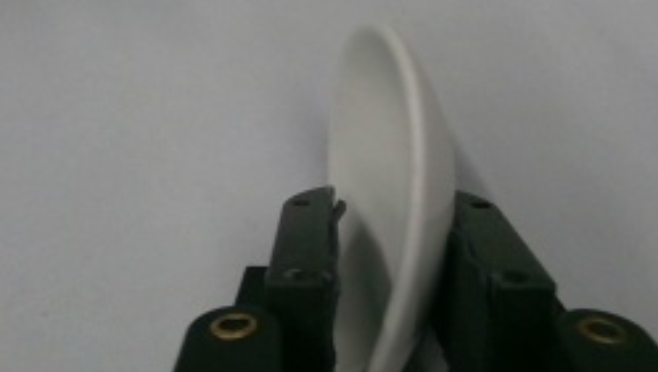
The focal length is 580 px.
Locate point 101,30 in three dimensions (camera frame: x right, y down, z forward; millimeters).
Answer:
(-56, -38, 142)

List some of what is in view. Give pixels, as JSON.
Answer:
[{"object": "white spoon", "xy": [395, 156]}]

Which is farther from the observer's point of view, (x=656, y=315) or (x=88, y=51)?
(x=88, y=51)

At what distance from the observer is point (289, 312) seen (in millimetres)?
61

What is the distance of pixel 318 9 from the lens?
14.1 cm

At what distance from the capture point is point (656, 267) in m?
0.111

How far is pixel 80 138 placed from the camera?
129mm

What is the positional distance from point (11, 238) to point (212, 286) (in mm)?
45

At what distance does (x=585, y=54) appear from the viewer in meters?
0.131

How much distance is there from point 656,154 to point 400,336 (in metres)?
0.080

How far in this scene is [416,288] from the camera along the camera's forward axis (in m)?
0.074

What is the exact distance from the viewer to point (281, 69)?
134 mm

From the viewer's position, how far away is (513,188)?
11.9 centimetres

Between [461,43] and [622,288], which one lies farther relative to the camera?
[461,43]

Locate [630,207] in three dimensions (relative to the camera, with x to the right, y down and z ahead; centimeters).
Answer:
(6.1, 0.4, 11.6)

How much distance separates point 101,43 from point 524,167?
10.3cm

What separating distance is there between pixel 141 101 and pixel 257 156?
0.104 ft
